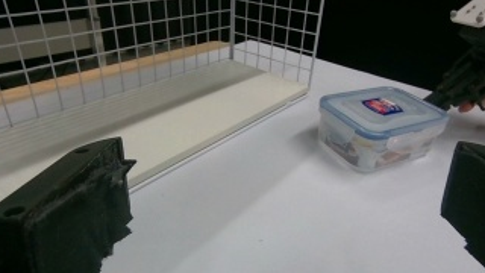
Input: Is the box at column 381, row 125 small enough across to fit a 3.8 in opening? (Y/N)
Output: N.
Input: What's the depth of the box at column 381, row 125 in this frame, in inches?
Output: The depth is 12.6 in.
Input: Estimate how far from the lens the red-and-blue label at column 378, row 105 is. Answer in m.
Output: Close to 0.356 m.
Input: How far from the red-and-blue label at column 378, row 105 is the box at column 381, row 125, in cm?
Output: About 4.4 cm apart.
